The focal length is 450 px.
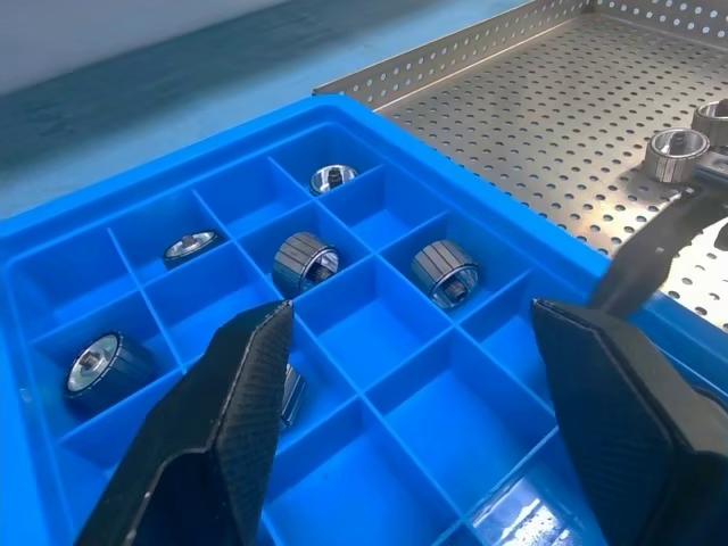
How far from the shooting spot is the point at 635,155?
34.3cm

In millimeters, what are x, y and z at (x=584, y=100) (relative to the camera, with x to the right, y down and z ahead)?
(199, -159, 401)

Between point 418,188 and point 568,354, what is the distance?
18.0 centimetres

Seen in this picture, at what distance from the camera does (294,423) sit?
19.7 cm

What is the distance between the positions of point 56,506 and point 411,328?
6.18 inches

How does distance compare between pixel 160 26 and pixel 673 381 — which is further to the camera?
pixel 160 26

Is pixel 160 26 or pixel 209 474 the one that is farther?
pixel 160 26

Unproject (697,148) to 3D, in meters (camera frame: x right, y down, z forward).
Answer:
(0.229, -0.088, 0.303)

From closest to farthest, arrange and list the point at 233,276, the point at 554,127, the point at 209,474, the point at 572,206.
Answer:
the point at 209,474 → the point at 233,276 → the point at 572,206 → the point at 554,127

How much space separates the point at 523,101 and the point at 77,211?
0.37 m

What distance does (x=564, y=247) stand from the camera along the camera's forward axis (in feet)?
0.65

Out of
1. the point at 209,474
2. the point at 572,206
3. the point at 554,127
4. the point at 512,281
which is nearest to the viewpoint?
the point at 209,474

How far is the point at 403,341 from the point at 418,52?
29.7cm

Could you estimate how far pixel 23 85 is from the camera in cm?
45.2

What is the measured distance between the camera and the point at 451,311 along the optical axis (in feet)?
0.77

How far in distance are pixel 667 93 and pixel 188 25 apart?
0.52m

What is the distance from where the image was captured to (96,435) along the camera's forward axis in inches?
6.87

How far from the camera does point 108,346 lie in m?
0.21

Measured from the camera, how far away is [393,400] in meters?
0.20

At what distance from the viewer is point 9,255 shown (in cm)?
22.3

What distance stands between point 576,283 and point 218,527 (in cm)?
17.6

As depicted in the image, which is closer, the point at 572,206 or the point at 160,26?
the point at 572,206

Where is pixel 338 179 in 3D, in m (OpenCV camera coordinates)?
(-0.017, -0.061, 0.284)
